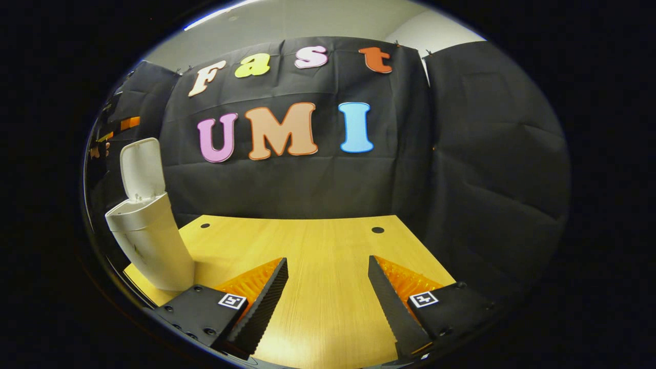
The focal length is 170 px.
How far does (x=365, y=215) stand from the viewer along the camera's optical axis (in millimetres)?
858

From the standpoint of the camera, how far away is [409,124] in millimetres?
724

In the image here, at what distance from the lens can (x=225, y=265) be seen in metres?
0.428

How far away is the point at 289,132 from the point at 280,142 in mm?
73

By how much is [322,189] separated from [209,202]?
680 millimetres

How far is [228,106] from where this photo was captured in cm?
70.2

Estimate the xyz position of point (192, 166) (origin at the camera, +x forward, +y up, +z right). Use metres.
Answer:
(0.767, 0.227, -0.761)

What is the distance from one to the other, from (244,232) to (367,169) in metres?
0.653

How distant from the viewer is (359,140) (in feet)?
2.475

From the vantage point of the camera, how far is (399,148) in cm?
75.9

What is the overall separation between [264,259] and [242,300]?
1.501 ft

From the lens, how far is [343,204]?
0.843 meters

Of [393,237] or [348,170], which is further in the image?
[348,170]

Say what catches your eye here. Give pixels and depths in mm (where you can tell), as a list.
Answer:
- garbage bin (149, 240)
- tabletop (318, 266): 455 mm

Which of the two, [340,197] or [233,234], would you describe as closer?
[233,234]

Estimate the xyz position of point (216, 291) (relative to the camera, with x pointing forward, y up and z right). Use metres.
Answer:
(0.074, -0.064, -0.066)

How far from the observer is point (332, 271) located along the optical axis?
429mm
